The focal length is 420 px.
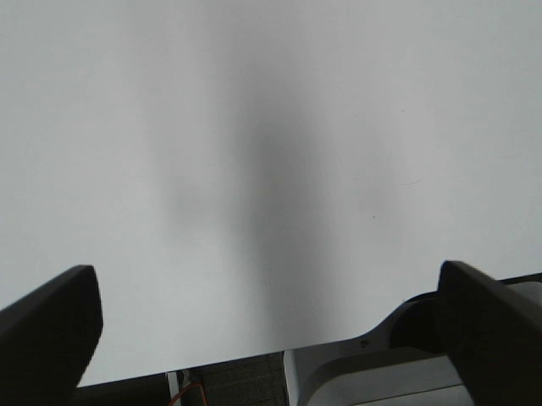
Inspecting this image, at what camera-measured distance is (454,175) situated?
1.039 feet

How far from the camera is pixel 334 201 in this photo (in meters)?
0.313

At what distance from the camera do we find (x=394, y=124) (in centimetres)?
31.5

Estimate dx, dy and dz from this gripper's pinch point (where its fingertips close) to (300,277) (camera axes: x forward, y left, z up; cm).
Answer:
(19.1, -2.3, -3.8)

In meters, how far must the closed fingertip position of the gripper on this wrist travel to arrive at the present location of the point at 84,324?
0.050

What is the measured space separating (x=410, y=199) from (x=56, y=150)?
0.853ft

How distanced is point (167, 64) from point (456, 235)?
249 mm

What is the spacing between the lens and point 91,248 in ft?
0.988

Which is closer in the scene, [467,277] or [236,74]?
[467,277]

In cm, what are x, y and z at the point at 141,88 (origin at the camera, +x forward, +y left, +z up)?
(30.2, 9.2, 6.9)

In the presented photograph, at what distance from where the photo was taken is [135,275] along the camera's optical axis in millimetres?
303

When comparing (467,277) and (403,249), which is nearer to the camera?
(467,277)

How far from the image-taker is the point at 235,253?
1.011 ft

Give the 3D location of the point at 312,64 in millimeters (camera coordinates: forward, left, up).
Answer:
(311, -32, 89)

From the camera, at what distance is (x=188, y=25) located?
30.4 cm

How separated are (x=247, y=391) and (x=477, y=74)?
3.605ft

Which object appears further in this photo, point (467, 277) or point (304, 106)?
point (304, 106)

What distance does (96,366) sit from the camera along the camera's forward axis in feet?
0.994

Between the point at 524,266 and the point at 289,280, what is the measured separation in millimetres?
180

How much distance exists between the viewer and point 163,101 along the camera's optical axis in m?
0.303

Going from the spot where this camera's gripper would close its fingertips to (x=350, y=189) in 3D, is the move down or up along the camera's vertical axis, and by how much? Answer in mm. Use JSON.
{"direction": "up", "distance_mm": 28}

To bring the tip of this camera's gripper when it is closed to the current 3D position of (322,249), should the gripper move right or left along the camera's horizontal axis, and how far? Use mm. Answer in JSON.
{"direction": "right", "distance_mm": 40}

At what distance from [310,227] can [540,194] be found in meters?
0.177

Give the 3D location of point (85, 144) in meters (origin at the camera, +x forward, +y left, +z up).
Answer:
(0.300, 0.131, 0.029)

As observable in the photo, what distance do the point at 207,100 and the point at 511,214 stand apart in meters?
0.244
